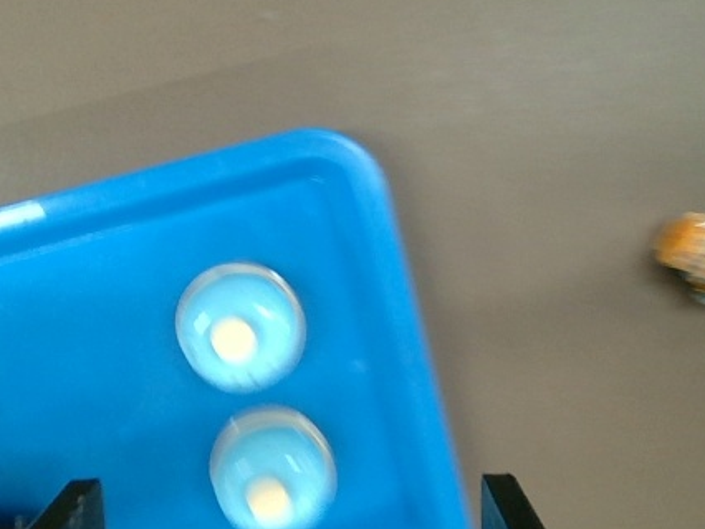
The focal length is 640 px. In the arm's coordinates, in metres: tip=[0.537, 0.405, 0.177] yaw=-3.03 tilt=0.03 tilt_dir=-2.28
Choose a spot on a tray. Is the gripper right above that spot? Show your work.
Tray: at (30, 309)
Going straight down, the gripper lands at: (303, 347)
Error right in the image ≈ -0.143 m
Error up in the image ≈ 0.016 m
Image right, in the arm's axes = (cos(yaw), sin(yaw)) = (cos(-3.03), sin(-3.03)) = (-0.994, -0.111)
Image up, in the arm's axes = (-sin(yaw), cos(yaw)) = (0.111, -0.994)
Move = error right * image right + error up * image up = -0.143 * (-0.994, -0.111) + 0.016 * (0.111, -0.994) = (0.144, 0.000) m
New position = tip + move = (0.537, 0.405) + (0.144, 0.000) = (0.681, 0.405) m
Distance to move = sqrt(0.144^2 + 0.000^2) = 0.144 m
Lined up (within 0.02 m)? 0.144 >= 0.02, so no
